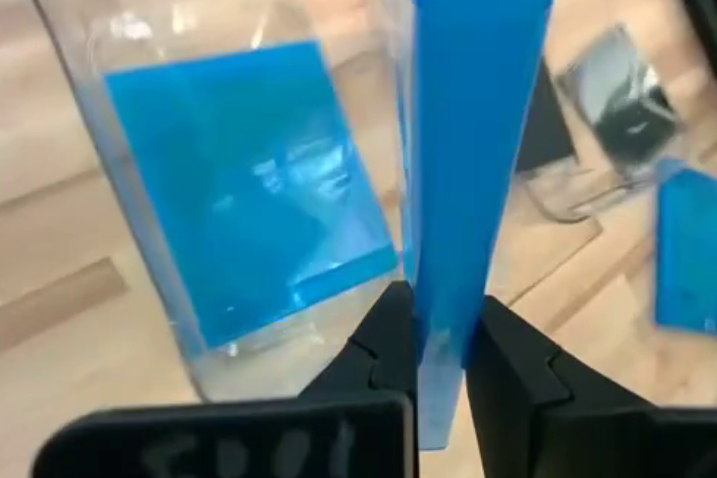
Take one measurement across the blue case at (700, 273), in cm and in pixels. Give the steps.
Physical span: about 18.5 cm
Endpoints: (700, 172), (700, 332)
Span in the image = 332 - 172 = 160 px
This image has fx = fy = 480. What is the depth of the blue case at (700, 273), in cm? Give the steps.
Depth = focal length * physical span / span in the image = 480 * 18.5 / 160 = 55.5 cm
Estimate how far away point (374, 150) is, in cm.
38.5
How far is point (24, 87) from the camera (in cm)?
28.6
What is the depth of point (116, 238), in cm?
29.4
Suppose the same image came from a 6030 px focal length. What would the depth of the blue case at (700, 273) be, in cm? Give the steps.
Depth = focal length * physical span / span in the image = 6030 * 18.5 / 160 = 697.2 cm
